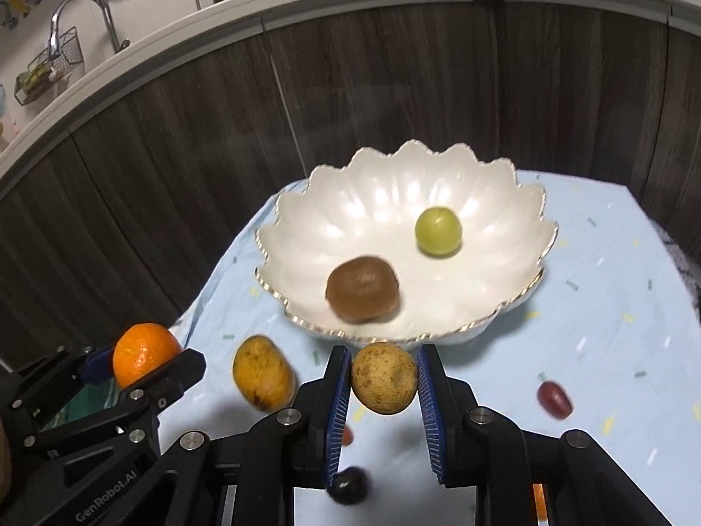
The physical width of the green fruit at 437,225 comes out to 0.046 meters.
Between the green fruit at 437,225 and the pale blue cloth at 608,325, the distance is 0.189 meters.
